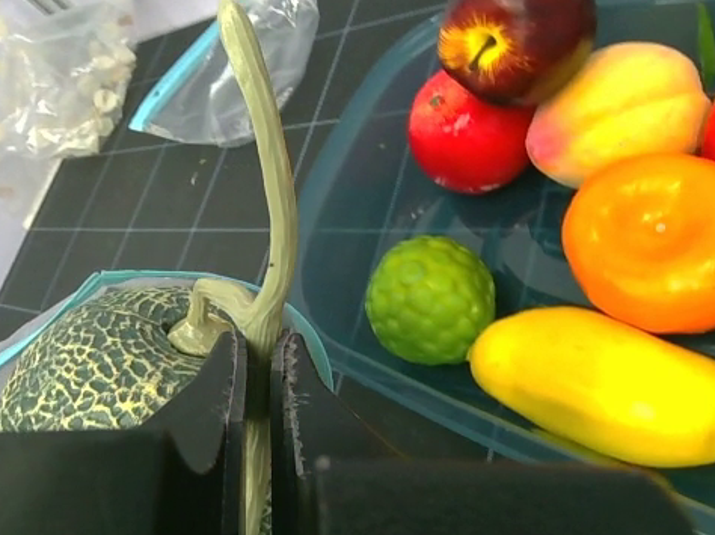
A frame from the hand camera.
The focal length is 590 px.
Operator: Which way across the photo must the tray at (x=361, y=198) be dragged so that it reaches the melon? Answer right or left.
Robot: left
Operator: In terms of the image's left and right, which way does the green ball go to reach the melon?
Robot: left
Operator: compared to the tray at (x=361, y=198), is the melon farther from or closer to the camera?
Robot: closer
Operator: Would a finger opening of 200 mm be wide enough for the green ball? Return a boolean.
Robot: true
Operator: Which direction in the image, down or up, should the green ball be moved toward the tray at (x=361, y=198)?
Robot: up
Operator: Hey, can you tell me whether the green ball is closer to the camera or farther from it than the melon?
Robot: farther
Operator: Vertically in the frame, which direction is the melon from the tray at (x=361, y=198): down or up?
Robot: down
